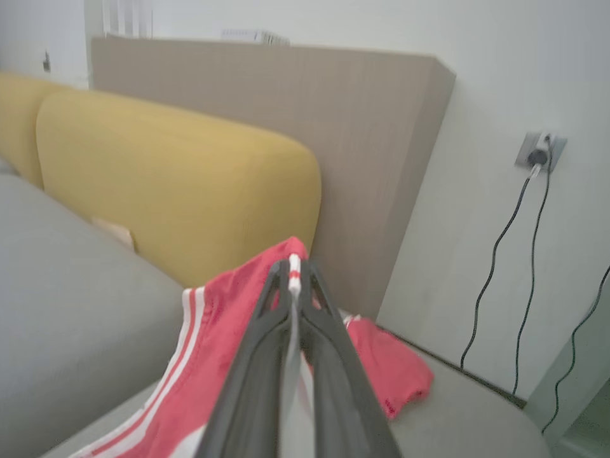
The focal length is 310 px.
In this picture, how far from the camera is the yellow backrest seen at (173, 185)? Depth: 27.4 inches.
Find out if the spot at pixel (472, 442) is farther than 9 inches from the camera
True or false? True.
The spot at pixel (238, 77) or the spot at pixel (3, 120), which one's closer? Closer: the spot at pixel (238, 77)
Estimate how far from the lens the spot at pixel (420, 272) is. It's 40.0 inches away.
